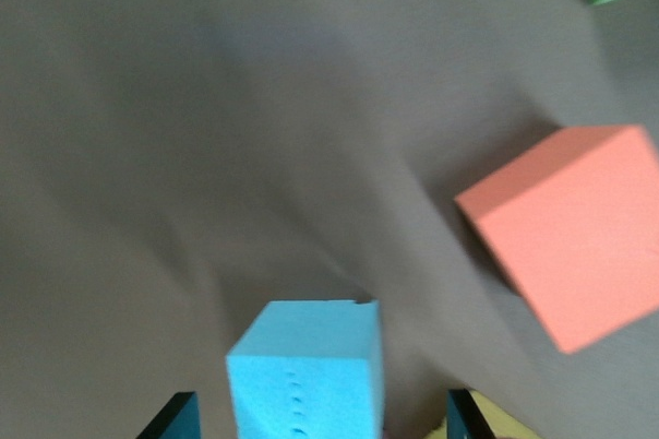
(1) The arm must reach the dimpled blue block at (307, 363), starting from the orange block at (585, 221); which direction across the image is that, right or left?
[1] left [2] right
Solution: [1]
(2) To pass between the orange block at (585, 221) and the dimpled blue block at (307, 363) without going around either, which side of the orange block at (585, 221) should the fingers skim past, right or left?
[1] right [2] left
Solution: [2]
